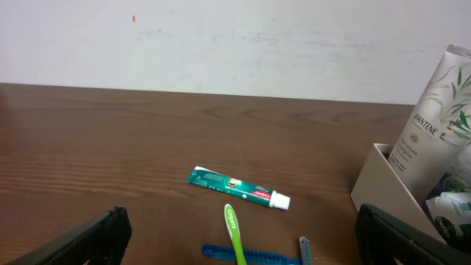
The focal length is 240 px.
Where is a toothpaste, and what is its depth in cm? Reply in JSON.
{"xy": [203, 177], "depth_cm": 33.6}
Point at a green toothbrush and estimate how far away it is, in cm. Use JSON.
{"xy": [229, 213], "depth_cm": 28.0}
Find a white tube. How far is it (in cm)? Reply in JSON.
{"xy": [436, 135], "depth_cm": 22.1}
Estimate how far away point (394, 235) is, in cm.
7.2
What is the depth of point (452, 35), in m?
0.553
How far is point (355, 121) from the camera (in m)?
0.538
